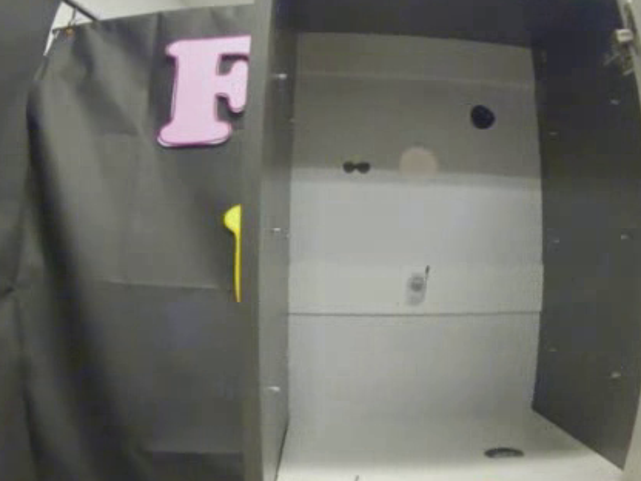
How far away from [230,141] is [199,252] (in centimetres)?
31.7

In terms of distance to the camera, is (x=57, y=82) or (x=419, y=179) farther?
(x=57, y=82)

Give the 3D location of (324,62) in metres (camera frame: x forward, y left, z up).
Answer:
(0.736, -0.006, 0.320)

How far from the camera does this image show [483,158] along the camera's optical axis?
2.377 ft

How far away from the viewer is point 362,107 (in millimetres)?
730

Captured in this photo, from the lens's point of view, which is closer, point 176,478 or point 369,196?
point 369,196

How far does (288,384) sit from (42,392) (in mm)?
736

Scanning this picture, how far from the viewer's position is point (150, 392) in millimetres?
1035

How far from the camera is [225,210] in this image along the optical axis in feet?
3.725

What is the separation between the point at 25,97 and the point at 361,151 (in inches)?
39.62

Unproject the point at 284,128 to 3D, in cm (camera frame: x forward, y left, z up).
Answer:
(58.8, 4.4, 15.5)

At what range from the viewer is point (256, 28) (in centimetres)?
42.2

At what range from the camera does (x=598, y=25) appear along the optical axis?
1.615 ft

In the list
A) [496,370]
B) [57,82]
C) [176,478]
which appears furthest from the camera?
[57,82]

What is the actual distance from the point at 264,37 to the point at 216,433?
37.41 inches

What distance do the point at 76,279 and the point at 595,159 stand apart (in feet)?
3.560

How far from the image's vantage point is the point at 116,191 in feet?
3.705

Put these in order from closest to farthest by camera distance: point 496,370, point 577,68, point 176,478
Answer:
1. point 577,68
2. point 496,370
3. point 176,478

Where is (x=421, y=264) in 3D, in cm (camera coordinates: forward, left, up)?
(71.2, -14.8, -4.0)

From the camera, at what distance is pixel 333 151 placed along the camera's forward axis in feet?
2.378

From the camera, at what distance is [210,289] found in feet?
3.570

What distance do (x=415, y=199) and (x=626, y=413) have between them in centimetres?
44.7
